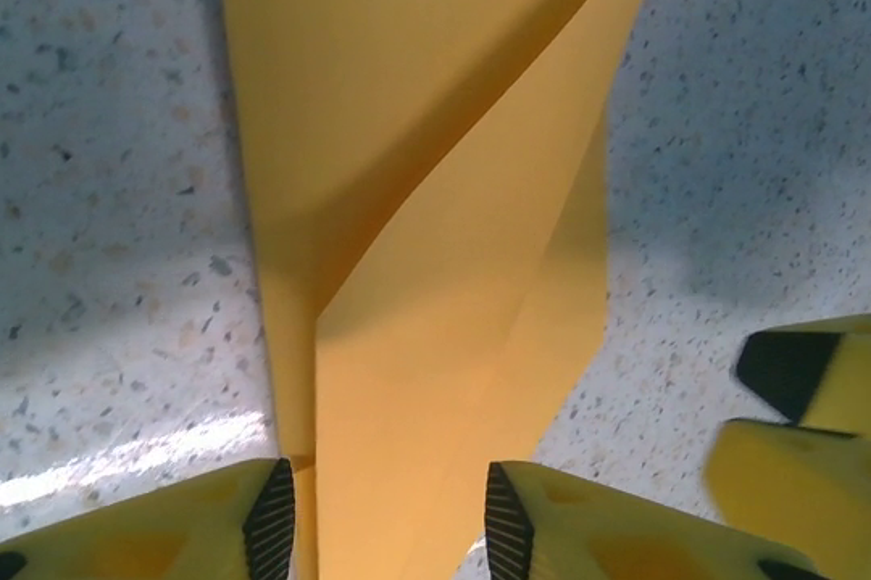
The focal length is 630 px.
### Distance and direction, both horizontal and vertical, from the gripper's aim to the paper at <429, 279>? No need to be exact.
8 mm right and 13 mm up in the tool frame.

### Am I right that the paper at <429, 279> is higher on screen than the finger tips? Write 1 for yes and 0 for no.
1.

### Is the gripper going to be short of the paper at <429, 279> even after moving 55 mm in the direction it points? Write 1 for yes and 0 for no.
0

